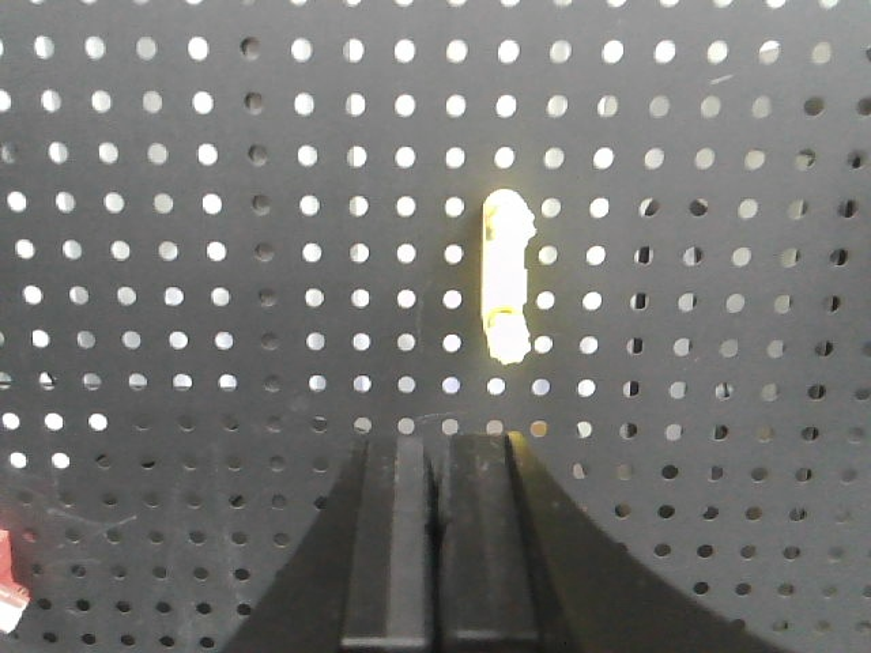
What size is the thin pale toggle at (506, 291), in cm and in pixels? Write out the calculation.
Actual size ≈ 5.7 cm
Edge pixels: (504, 363), (509, 189)
Apparent size = √((509 - 504)² + (363 - 189)²) = 174 px
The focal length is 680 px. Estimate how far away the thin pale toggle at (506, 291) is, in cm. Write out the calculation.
Depth = focal length × actual size / apparent size = 680 × 5.7 / 174 = 22.3 cm
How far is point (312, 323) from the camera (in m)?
0.238
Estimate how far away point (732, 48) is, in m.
0.213
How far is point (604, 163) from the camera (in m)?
0.222
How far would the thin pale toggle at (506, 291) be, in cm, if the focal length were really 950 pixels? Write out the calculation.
Depth = focal length × actual size / apparent size = 950 × 5.7 / 174 = 31.1 cm
